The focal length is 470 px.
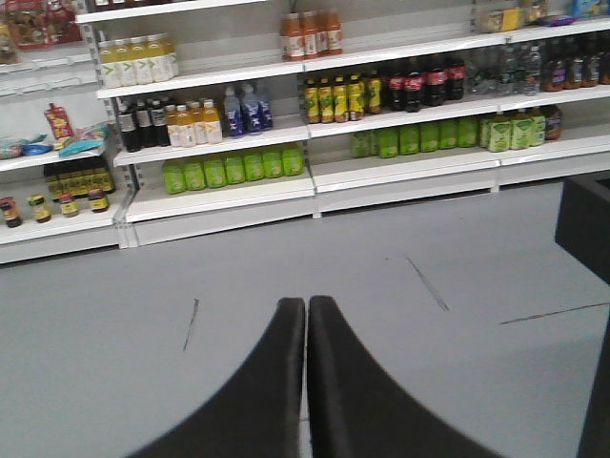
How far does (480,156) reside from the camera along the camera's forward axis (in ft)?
7.646

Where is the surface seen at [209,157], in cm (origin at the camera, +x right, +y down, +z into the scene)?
(-46.3, -28.1, 235.5)

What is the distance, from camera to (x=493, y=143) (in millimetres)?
2318

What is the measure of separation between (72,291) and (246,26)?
4.807ft

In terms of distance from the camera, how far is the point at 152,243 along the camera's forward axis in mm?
2300

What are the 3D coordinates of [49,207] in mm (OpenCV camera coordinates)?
(-1250, -34, 2360)

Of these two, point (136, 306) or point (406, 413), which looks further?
point (136, 306)

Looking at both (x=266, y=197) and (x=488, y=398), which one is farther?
(x=266, y=197)

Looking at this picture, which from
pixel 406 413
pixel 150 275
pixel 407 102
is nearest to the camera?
pixel 406 413

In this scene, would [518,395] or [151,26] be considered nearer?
[518,395]

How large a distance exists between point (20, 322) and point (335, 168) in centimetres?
152.6

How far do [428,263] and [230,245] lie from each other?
34.99 inches

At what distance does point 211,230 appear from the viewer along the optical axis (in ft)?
7.572

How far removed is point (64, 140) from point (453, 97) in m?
1.862

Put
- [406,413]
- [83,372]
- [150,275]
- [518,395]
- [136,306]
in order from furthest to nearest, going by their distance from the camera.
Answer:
[150,275] > [136,306] > [83,372] > [518,395] > [406,413]

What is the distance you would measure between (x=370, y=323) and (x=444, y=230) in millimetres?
706

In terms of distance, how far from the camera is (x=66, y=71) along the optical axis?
7.630 ft

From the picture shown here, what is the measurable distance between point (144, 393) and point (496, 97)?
1.946m

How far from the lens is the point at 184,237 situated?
7.572ft

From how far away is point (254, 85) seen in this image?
232.8cm

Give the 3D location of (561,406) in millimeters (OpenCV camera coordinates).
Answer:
(683, 506, 1251)

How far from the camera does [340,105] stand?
216.6 centimetres

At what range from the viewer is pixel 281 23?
2285mm
